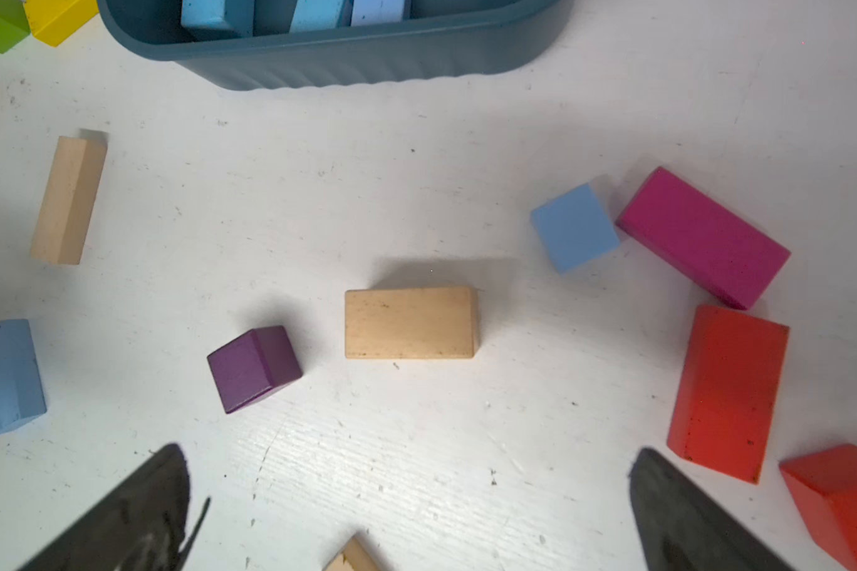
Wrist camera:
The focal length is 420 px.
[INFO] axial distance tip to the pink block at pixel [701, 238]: 9.9 cm
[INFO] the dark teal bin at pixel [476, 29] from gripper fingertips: 14.4 cm
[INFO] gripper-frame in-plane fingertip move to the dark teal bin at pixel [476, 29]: 2.5 cm to the right and 8.0 cm up
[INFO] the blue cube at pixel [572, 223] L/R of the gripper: right
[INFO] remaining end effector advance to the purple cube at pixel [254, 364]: 9.2 cm
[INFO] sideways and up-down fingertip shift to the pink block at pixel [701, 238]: 12.4 cm to the right and 0.5 cm up
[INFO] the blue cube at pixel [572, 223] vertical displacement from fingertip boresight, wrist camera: 0.5 cm up
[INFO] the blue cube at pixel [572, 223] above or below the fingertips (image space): above
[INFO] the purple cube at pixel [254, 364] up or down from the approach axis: down
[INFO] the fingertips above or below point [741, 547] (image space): above
